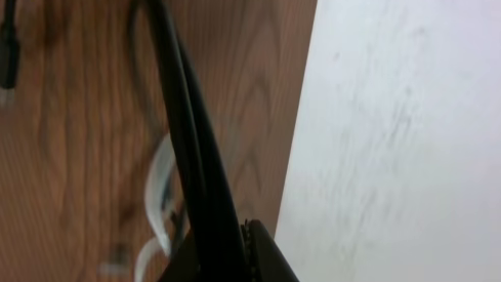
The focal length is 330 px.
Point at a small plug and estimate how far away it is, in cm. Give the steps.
Position in the image: (5, 59)
Endpoints: (1, 106), (8, 25)
Apparent span = √((8 - 1)² + (106 - 25)²) = 81 px
True span ≈ 5.5 cm
Depth = focal length · true span / apparent span = 330 · 5.5 / 81 = 22.4 cm
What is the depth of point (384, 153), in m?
0.43
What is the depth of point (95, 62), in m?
0.26
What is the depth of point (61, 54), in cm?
24.0
